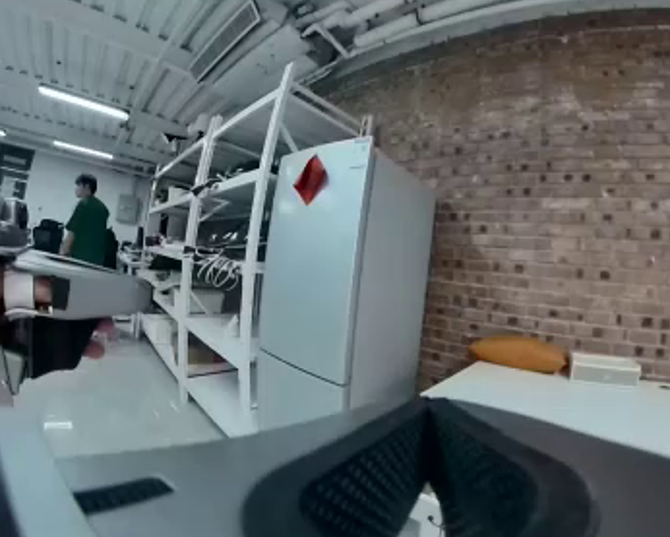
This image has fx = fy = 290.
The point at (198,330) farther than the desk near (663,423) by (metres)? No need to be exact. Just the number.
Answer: 1.4
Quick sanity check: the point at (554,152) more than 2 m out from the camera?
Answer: No.
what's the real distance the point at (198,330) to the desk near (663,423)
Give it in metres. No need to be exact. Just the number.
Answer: 2.2
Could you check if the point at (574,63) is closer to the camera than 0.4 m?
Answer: No.
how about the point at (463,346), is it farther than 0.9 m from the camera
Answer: Yes.
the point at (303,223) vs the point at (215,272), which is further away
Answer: point at (215,272)
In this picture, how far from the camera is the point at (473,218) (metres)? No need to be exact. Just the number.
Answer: 1.3
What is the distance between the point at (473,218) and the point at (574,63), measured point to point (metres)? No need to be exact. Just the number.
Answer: 1.0
